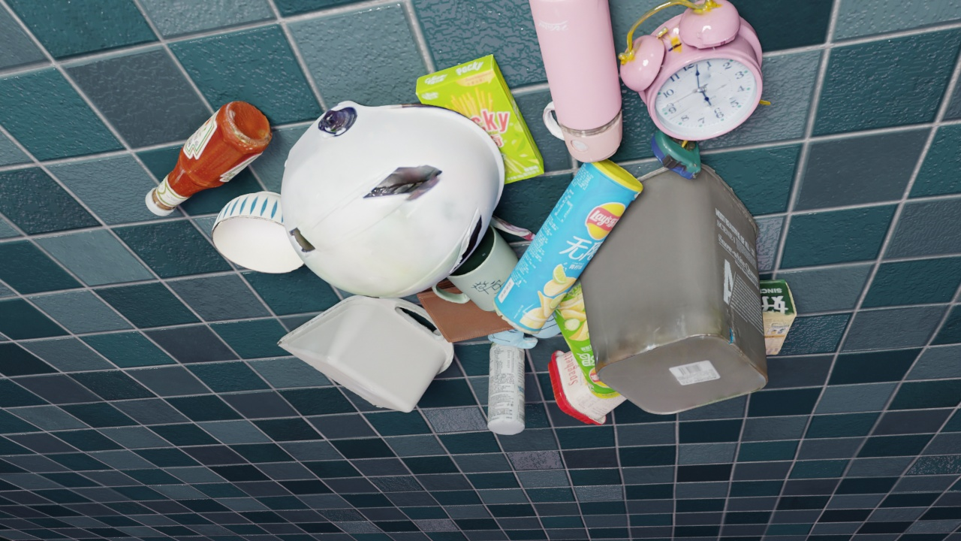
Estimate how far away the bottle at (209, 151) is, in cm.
77.5
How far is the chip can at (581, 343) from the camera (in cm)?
95.2
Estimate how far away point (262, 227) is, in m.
0.819
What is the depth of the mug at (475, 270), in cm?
87.2
